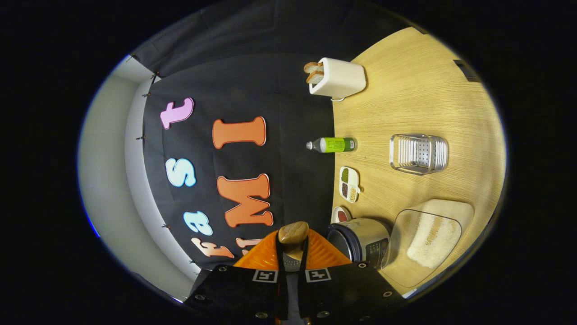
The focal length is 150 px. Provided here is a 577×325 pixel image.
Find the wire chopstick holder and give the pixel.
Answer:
(419,153)

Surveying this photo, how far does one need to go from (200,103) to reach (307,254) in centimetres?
92.3

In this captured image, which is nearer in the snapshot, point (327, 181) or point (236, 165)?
point (236, 165)

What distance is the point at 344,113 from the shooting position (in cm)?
65.8

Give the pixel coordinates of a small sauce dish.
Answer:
(340, 214)

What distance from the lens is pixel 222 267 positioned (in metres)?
0.060

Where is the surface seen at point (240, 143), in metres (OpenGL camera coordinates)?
(-0.270, 0.140, -0.743)

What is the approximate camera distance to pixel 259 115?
28.41 inches

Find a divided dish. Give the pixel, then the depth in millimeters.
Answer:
(349, 184), 623 millimeters

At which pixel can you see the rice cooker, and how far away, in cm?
(363, 239), 29.5 cm

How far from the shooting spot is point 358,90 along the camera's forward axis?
417 millimetres

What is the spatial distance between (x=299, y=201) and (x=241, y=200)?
1.144 feet

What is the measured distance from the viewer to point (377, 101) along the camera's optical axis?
1.297ft

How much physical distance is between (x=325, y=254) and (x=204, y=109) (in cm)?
89.5

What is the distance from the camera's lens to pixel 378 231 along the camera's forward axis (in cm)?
31.6

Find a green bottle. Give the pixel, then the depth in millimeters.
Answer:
[333,145], 531 millimeters

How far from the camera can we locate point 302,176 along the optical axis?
82.6 centimetres

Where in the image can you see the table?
(419, 90)

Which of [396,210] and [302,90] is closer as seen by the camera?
[396,210]

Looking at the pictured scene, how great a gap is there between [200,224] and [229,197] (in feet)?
1.257

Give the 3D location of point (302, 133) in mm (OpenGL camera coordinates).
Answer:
(71, 204, -776)

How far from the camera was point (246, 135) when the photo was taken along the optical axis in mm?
737

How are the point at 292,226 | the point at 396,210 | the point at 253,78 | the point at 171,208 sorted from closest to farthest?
1. the point at 292,226
2. the point at 396,210
3. the point at 253,78
4. the point at 171,208
